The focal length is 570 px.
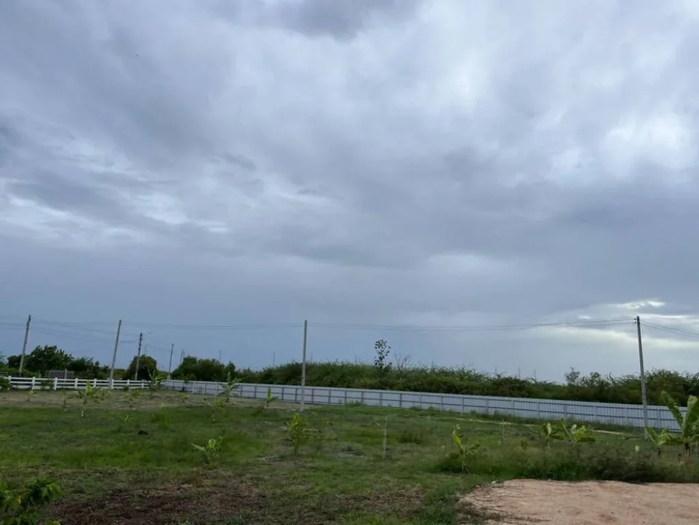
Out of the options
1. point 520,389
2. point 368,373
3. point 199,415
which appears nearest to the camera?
point 199,415

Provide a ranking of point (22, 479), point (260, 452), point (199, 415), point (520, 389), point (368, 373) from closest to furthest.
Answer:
point (22, 479) → point (260, 452) → point (199, 415) → point (520, 389) → point (368, 373)

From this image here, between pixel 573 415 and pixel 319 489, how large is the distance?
81.4 feet

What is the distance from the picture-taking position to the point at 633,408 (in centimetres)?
2884

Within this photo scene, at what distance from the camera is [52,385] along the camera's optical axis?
38.6 m

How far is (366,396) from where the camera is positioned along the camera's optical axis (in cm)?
3900

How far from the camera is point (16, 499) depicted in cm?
452

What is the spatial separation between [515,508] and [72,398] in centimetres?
2913

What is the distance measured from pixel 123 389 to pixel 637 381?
36839mm

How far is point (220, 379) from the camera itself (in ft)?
198

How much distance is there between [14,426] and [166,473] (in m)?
8.79

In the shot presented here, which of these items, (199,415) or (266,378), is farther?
(266,378)

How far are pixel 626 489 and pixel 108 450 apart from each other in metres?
10.8

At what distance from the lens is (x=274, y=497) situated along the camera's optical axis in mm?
9328

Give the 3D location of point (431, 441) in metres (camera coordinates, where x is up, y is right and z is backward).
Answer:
(-5.68, 2.62, -18.25)

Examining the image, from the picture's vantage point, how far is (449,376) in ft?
166

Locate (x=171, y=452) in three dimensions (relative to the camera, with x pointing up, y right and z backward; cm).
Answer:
(-446, -419, -1352)

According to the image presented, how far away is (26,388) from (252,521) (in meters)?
35.7

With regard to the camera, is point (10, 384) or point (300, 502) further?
point (10, 384)

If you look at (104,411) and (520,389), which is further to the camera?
(520,389)

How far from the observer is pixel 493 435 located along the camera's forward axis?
20.7 m

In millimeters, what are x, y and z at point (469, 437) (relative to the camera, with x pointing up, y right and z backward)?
(-5916, 4048, -19391)

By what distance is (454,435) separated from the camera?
12.4m
